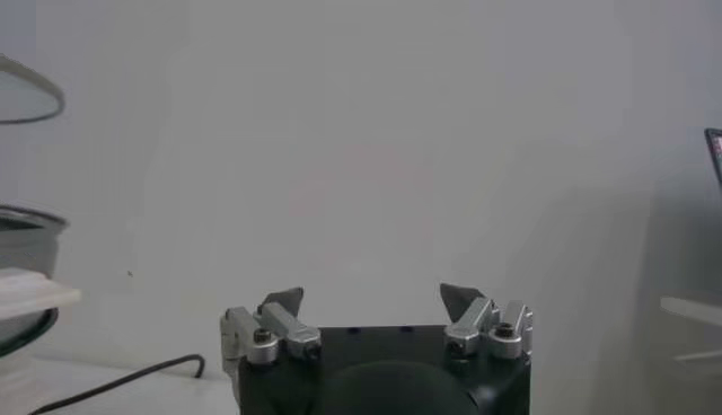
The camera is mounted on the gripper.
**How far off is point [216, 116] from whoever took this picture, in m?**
Approx. 0.512 m.

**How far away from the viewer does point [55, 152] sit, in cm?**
Approx. 50.1 cm.

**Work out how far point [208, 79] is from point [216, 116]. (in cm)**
Approx. 5.1 cm.

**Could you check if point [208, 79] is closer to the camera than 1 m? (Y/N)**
Y.

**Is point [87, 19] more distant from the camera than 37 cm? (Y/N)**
Y.

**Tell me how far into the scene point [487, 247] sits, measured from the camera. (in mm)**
Approx. 547 mm.

